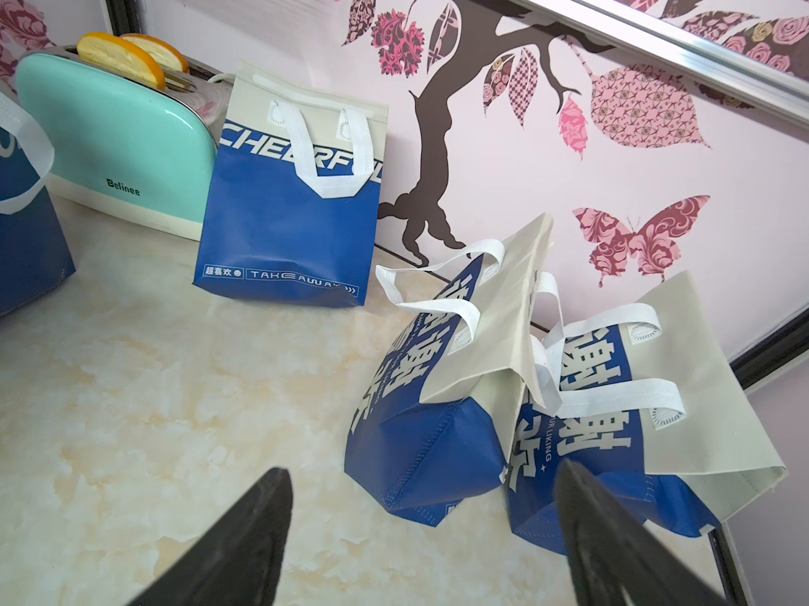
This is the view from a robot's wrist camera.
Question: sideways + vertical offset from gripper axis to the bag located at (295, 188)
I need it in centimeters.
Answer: 15.8 to the left, 0.8 up

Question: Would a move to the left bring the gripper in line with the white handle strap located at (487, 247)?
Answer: No.

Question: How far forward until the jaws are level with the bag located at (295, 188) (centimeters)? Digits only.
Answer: 35.8

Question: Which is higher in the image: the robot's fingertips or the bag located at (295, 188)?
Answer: The bag located at (295, 188).

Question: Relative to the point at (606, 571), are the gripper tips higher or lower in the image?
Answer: Higher.

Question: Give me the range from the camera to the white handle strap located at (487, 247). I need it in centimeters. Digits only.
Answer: 31.6

